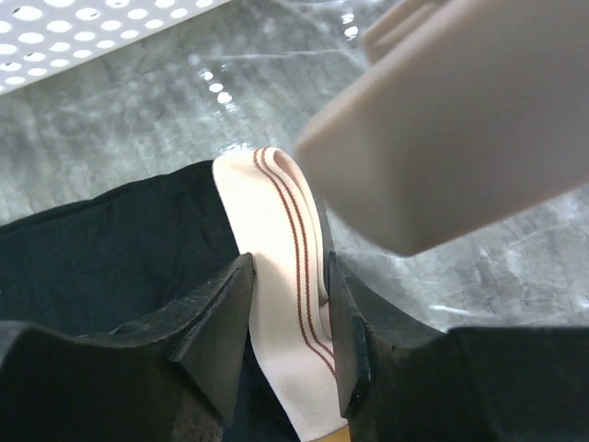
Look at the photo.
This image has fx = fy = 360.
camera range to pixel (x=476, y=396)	0.030m
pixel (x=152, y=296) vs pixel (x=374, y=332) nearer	Pixel (x=374, y=332)
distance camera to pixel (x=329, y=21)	0.150m
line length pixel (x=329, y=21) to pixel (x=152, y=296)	0.139m
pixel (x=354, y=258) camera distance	0.151m
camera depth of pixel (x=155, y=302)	0.157m
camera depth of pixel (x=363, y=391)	0.061m
